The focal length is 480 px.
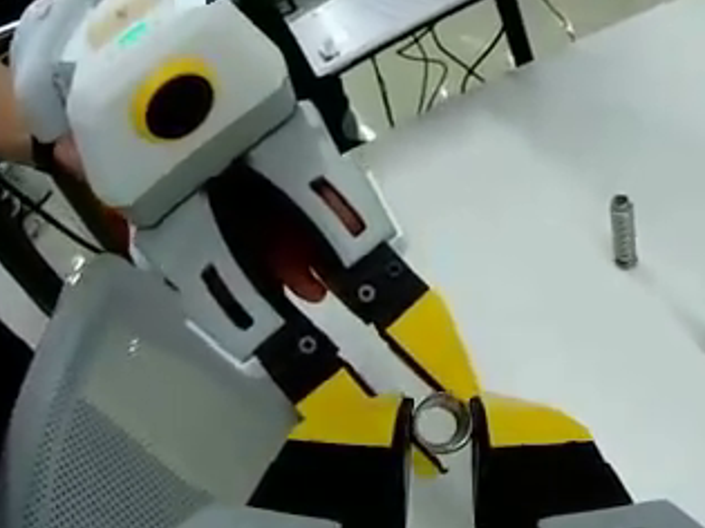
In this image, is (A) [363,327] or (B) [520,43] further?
(B) [520,43]

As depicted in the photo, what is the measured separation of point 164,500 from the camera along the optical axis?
0.852 ft

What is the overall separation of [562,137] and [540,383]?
27.2cm

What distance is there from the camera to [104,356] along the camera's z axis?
0.899 feet

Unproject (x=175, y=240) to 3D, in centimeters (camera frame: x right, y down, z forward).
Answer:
(-6.4, -0.7, 16.3)

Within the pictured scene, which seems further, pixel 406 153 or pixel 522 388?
pixel 406 153

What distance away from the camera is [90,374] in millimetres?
258

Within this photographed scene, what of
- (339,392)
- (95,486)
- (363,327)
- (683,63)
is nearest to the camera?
(339,392)

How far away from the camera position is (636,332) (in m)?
0.25

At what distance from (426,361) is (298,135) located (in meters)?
0.09

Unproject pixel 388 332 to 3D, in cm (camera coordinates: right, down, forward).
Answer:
(1.1, 2.1, 14.7)

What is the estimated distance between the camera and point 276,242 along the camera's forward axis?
186 mm

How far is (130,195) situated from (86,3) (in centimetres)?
6.8

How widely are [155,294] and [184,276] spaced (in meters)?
0.19

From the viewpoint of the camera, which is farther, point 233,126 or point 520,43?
point 520,43

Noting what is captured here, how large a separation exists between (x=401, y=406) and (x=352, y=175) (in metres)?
0.09

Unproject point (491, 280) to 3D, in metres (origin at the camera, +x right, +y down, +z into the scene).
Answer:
(0.103, 0.014, 0.343)

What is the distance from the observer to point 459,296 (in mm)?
347

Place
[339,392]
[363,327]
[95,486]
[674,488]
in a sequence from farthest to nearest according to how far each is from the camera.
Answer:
[363,327] > [95,486] > [674,488] > [339,392]

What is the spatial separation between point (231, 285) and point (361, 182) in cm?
5.7

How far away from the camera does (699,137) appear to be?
0.33 m

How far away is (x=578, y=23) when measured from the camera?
234.2 cm

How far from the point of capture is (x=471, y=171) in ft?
1.49
